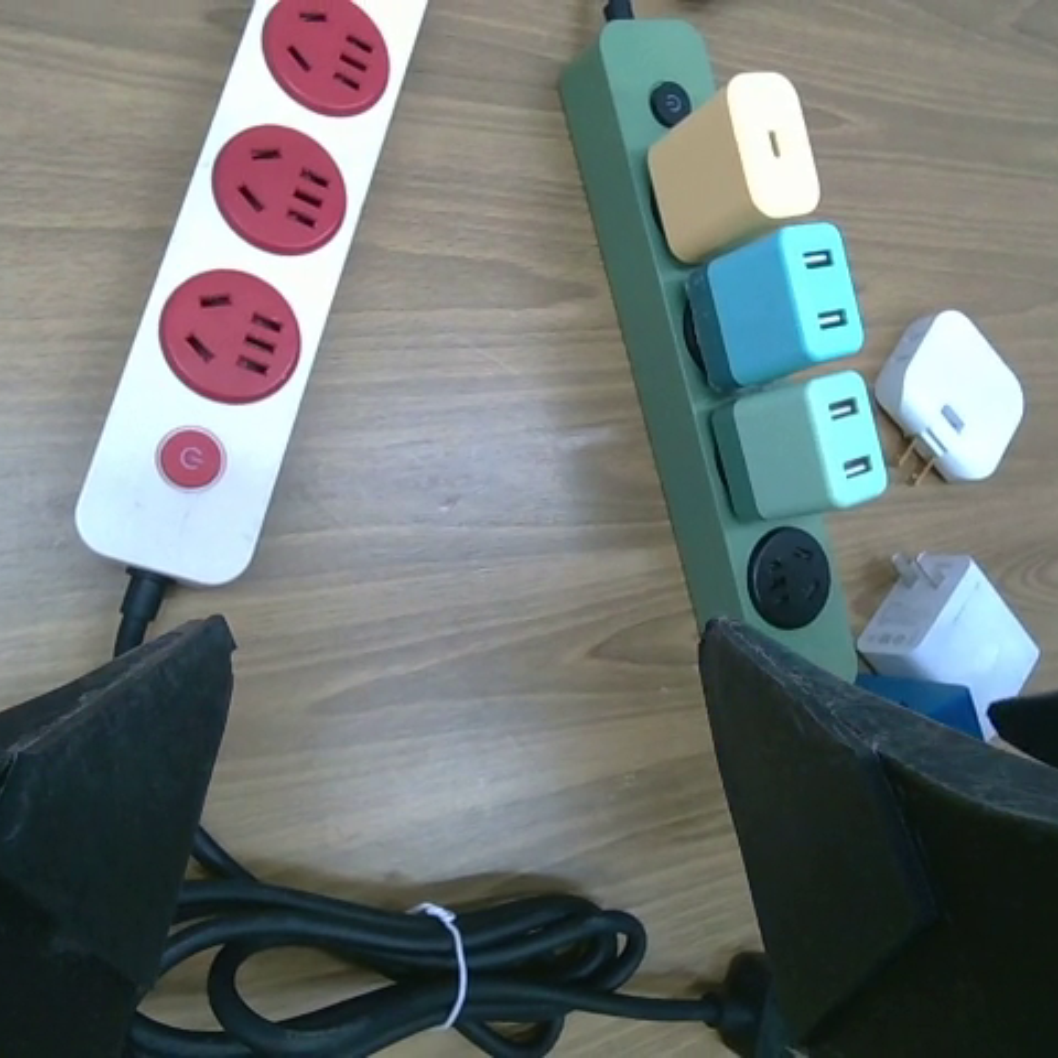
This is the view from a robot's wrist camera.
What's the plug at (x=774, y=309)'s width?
49 mm

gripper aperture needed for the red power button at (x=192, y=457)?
16 mm

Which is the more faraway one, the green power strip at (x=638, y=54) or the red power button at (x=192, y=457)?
the green power strip

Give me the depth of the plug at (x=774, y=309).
253 mm

